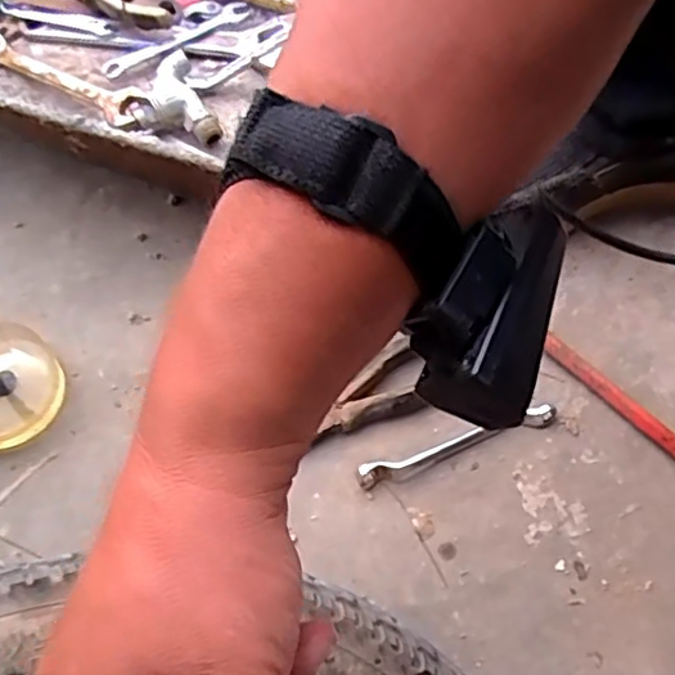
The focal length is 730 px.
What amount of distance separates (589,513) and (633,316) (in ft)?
0.519

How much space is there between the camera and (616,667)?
0.407m

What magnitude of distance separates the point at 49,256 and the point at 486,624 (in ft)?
1.312

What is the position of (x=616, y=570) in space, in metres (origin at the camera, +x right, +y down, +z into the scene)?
(0.172, 0.144, 0.436)

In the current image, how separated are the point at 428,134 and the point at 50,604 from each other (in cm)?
26.4

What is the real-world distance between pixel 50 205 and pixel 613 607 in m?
0.487

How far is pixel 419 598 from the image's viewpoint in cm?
42.4

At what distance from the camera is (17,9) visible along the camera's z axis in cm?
68.3

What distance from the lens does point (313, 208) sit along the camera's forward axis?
7.80 inches

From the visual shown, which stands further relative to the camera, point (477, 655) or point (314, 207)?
point (477, 655)

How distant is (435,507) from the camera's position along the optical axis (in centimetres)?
45.7

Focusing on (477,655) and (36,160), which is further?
(36,160)

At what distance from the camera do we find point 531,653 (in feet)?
1.355

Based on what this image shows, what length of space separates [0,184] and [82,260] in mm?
109

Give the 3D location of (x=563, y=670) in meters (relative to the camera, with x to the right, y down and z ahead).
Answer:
(0.132, 0.194, 0.408)

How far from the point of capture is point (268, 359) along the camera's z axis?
20.0 cm

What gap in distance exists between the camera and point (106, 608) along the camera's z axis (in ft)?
0.633

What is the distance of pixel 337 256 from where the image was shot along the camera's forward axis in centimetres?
20.1

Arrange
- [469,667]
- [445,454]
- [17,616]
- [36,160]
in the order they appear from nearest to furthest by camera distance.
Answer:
[17,616]
[469,667]
[445,454]
[36,160]

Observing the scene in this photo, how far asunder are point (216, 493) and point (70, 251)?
404 mm

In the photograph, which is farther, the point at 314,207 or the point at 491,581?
the point at 491,581

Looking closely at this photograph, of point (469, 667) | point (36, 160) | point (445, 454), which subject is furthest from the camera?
point (36, 160)

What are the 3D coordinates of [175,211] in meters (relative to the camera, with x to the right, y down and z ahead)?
(-0.123, -0.095, 0.579)
